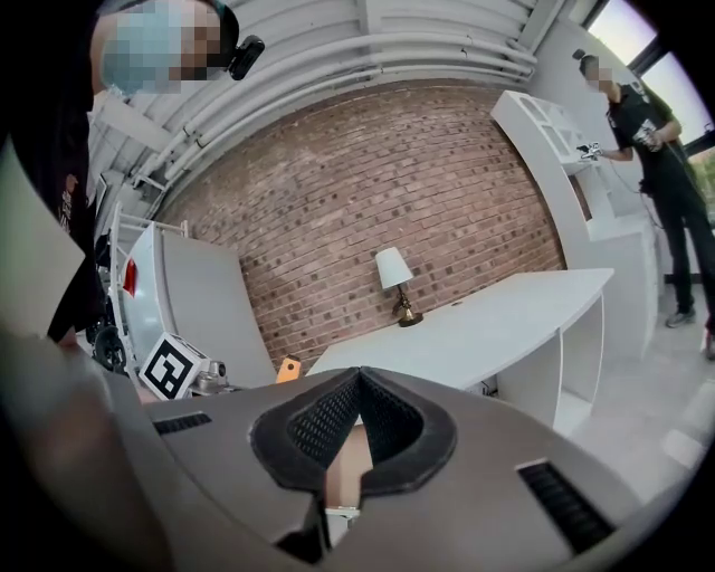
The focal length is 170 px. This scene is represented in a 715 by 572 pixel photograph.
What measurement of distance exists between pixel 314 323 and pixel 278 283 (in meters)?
0.339

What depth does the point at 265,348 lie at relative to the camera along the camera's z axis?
926mm

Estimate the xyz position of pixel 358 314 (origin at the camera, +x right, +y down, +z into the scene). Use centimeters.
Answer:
(-0.2, 17.5, 94.8)

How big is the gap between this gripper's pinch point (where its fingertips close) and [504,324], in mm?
561

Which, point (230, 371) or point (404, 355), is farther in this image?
point (230, 371)

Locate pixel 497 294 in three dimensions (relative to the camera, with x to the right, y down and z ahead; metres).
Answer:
(0.676, 0.051, 0.679)

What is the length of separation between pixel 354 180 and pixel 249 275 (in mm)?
927

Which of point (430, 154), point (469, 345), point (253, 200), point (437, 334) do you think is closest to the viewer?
point (469, 345)

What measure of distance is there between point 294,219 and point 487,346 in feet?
3.709

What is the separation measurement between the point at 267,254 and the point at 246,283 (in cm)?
25.7

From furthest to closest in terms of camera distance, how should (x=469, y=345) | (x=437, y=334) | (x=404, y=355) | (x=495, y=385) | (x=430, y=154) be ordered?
1. (x=430, y=154)
2. (x=495, y=385)
3. (x=437, y=334)
4. (x=404, y=355)
5. (x=469, y=345)

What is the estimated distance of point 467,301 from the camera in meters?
0.790

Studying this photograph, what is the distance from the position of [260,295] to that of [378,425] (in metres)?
1.136

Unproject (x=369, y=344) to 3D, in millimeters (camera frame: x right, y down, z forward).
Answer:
(51, 285, 761)

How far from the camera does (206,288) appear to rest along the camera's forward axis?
648 mm

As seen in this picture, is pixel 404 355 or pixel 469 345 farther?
pixel 404 355

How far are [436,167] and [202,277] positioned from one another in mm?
1475

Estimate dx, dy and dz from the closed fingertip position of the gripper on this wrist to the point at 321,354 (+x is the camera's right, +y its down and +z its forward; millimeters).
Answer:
(-220, 380, 863)

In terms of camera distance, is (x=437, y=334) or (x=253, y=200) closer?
(x=437, y=334)

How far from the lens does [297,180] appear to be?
99.1 centimetres

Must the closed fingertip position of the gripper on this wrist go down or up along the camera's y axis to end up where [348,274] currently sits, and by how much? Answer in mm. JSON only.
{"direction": "up", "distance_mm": 108}

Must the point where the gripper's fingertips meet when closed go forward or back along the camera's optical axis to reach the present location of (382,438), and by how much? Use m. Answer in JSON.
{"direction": "back", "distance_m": 0.032}

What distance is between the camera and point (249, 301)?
3.350 ft

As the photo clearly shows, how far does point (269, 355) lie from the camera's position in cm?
100.6

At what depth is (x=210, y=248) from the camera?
735 millimetres

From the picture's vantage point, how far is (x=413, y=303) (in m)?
0.917

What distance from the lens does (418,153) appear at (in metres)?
0.913
